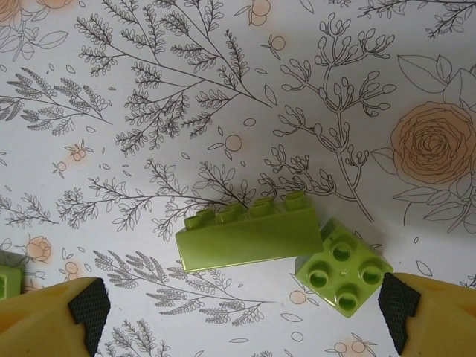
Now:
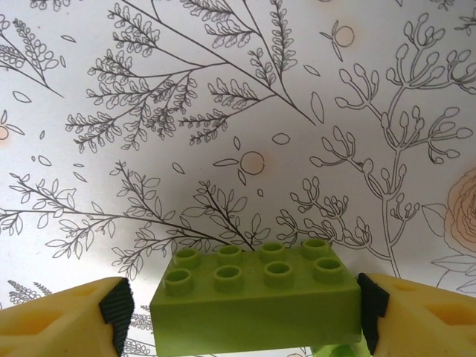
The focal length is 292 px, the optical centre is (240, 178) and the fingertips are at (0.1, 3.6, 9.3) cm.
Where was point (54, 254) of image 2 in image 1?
[117, 229]
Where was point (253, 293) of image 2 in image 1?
[243, 220]
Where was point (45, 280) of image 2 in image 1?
[115, 248]
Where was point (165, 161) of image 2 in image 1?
[176, 152]
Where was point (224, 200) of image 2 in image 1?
[219, 173]
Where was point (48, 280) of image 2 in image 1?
[116, 247]
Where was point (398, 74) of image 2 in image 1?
[323, 58]
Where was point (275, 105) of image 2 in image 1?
[241, 100]
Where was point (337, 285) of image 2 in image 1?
[300, 209]
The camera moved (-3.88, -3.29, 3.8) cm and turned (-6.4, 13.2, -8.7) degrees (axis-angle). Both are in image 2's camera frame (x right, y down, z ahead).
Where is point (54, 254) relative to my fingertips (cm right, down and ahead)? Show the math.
In image 1: (117, 229)
Lens distortion: small
Without the rotation = (117, 229) rotated by (6.4, -13.2, 8.7) degrees = (25, 174)
Disparity in y = 174 - 254 = -80 px
Pixels from centre = 174 - 178 = -4 px
Depth = (focal length × move down - pixels from centre × move ahead) / disparity = (292 × (-3.29) - (-4) × 3.8) / (-80) = (-960.68 - (-15.2)) / (-80) = -945.48 / (-80) = 11.8 cm
Right of the camera = (x - centre x) × depth / focal length = (54 - 240) × 11.8 / 292 = -7.5 cm
Down from the camera = (y - centre y) × depth / focal length = (254 - 178) × 11.8 / 292 = 3.1 cm
Offset = (right, down, depth) - fingertips = (-7.5, 3.1, 11.8) - (0.1, 3.6, 9.3) = (-7.6, -0.5, 2.5) cm
Would closing now pinch that exact spot? no
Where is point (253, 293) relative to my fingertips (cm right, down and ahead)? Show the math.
In image 1: (243, 220)
Lens distortion: small
Without the rotation = (243, 220) rotated by (6.4, -13.2, 8.7) degrees = (171, 183)
Disparity in y = 183 - 293 = -110 px
Pixels from centre = 183 - 178 = 5 px
Depth = (focal length × move down - pixels from centre × move ahead) / disparity = (292 × (-3.29) - 5 × 3.8) / (-110) = (-960.68 - 19) / (-110) = -979.68 / (-110) = 8.9 cm
Right of the camera = (x - centre x) × depth / focal length = (253 - 240) × 8.9 / 292 = 0.4 cm
Down from the camera = (y - centre y) × depth / focal length = (293 - 178) × 8.9 / 292 = 3.5 cm
Offset = (right, down, depth) - fingertips = (0.4, 3.5, 8.9) - (0.1, 3.6, 9.3) = (0.3, -0.1, -0.4) cm
Would closing now pinch that exact spot? yes
